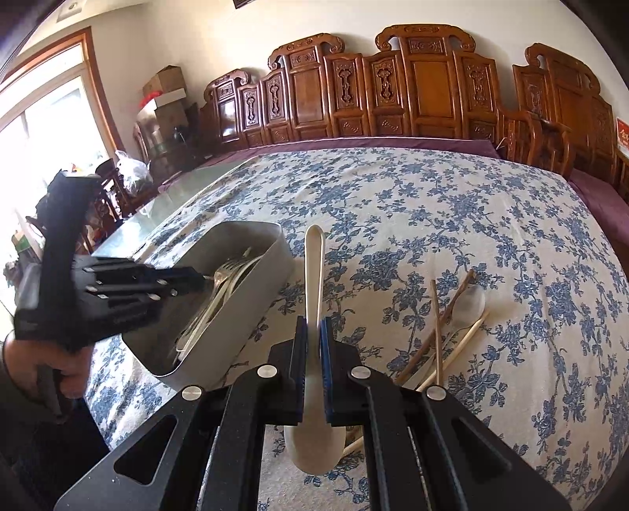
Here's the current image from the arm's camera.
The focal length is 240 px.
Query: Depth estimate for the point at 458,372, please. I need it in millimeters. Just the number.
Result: 156
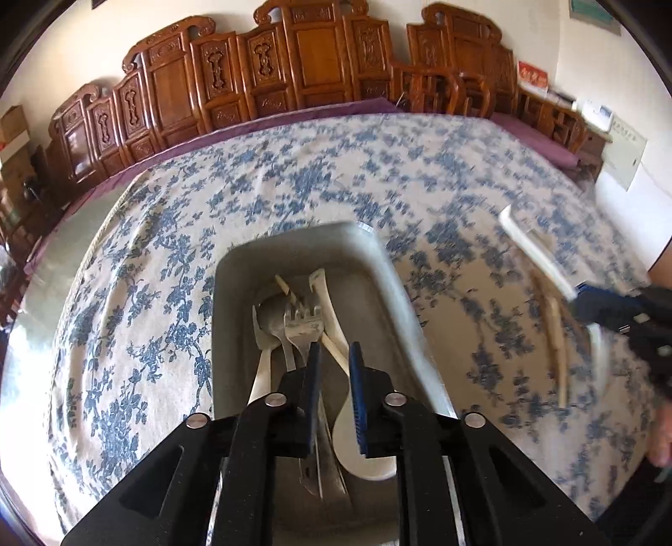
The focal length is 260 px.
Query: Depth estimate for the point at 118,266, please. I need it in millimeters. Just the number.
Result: 269
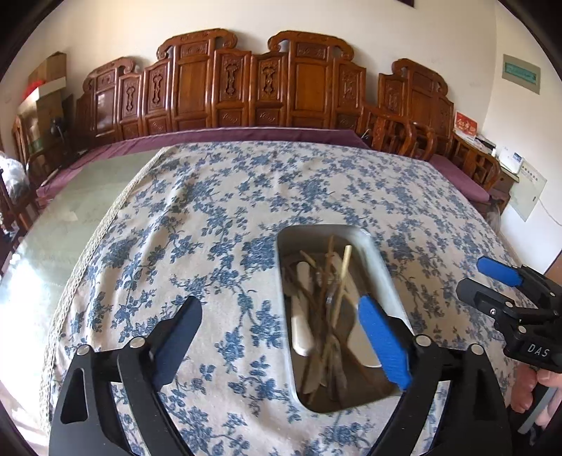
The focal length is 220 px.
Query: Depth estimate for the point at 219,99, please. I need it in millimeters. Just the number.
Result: 1045
